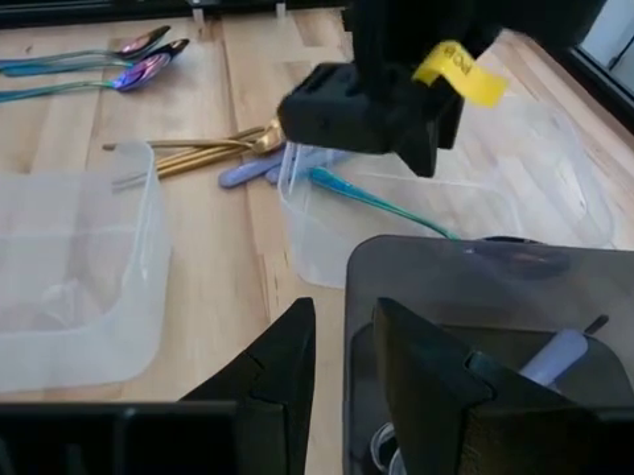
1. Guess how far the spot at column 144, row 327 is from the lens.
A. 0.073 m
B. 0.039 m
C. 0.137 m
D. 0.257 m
D.
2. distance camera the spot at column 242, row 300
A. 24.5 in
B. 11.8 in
B.
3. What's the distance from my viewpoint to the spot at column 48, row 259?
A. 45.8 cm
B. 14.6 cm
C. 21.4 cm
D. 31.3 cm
D.
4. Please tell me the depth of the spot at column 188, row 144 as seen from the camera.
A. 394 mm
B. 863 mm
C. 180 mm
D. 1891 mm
A.
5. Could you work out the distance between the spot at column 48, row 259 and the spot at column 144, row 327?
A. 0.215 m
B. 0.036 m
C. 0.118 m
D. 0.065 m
C.
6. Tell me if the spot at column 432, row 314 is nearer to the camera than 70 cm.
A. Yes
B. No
A.
